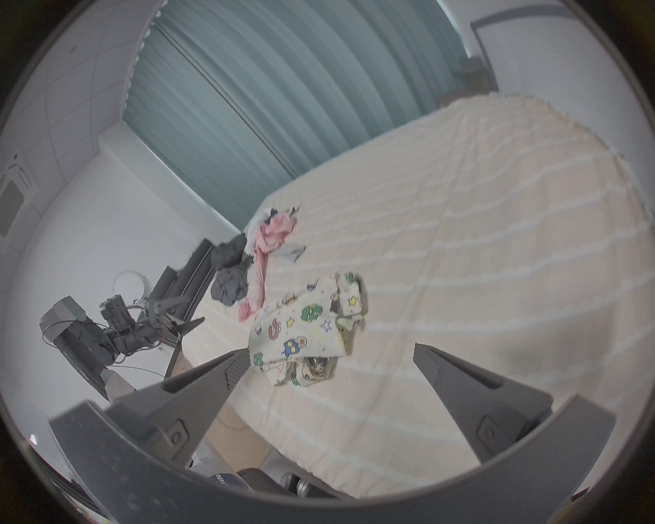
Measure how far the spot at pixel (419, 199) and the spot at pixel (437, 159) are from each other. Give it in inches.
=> 7.8 in
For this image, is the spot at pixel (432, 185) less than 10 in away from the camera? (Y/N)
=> N
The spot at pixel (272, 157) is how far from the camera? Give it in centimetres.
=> 151.7 cm
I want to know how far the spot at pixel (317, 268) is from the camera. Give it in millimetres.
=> 502 mm
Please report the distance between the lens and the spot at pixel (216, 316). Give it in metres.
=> 0.742 m
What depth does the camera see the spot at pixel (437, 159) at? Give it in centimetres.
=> 45.8 cm
